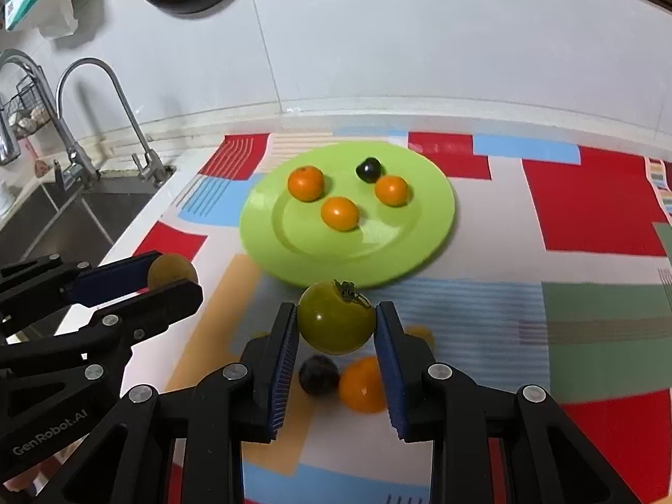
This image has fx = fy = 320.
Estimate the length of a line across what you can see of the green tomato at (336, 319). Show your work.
Actual span ≈ 2.7 cm
Edges: (333, 281), (340, 355)
Apparent span = √((340 − 333)² + (355 − 281)²) = 74 px
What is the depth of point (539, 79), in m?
0.316
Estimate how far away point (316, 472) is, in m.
0.163
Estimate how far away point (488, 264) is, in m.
0.260
